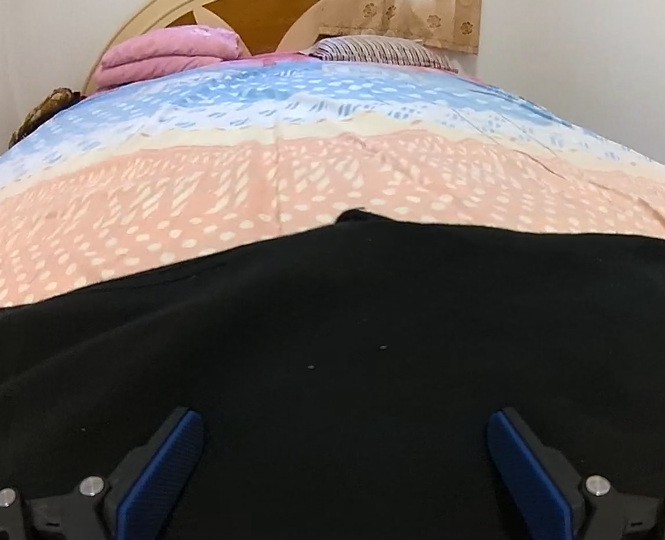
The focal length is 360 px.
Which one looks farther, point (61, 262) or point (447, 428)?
point (61, 262)

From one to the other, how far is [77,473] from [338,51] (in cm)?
152.7

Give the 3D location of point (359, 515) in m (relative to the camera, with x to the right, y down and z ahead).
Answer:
(0.007, 0.065, 0.079)

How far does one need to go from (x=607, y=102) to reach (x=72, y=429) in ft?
6.801

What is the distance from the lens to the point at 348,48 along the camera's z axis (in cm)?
127.7

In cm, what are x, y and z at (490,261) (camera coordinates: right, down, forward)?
(7.2, -0.5, 15.1)

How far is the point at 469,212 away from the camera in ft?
0.742

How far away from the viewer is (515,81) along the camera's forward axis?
1.774m

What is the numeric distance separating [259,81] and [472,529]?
86.0cm

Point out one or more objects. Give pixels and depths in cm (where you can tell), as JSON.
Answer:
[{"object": "bed", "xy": [295, 188], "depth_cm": 26.1}, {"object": "folded pink blanket", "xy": [168, 51], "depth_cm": 108.3}, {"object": "wooden headboard", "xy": [249, 2]}, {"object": "striped pillow", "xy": [382, 51], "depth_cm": 132.8}]

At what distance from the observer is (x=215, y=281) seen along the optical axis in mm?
142

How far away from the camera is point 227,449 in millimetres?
93

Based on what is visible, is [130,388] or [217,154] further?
[217,154]

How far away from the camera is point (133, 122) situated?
46.4cm

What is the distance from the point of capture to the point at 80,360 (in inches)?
4.15

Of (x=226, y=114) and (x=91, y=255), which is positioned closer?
(x=91, y=255)

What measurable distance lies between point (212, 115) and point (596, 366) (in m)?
0.517

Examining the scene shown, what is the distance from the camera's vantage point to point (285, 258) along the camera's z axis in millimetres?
146
